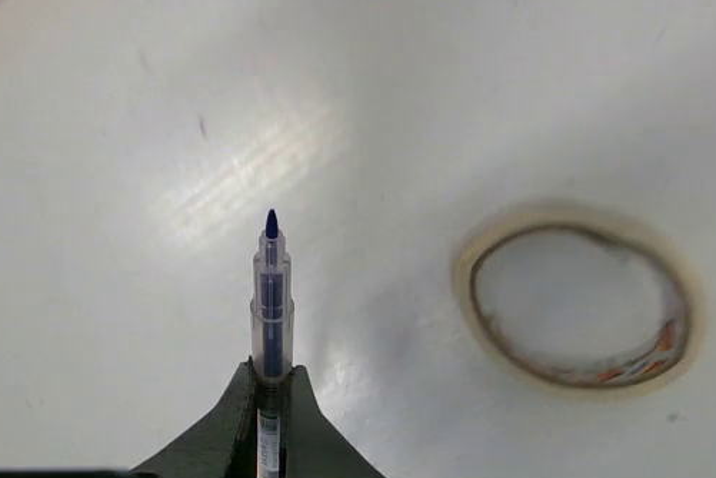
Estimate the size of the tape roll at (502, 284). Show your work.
Real span: about 10.9 cm
Opposite edges: (454, 279), (704, 318)
Span in the image = sqrt((704 - 454)^2 + (318 - 279)^2) = 253 px
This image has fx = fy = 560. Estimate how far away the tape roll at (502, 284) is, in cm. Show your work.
Depth = focal length * real span / span in the image = 560 * 10.9 / 253 = 24.1 cm
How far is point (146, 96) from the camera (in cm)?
25.7
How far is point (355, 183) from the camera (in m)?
0.25
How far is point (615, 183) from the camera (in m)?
0.24
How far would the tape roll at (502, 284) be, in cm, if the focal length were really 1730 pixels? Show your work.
Depth = focal length * real span / span in the image = 1730 * 10.9 / 253 = 74.5 cm
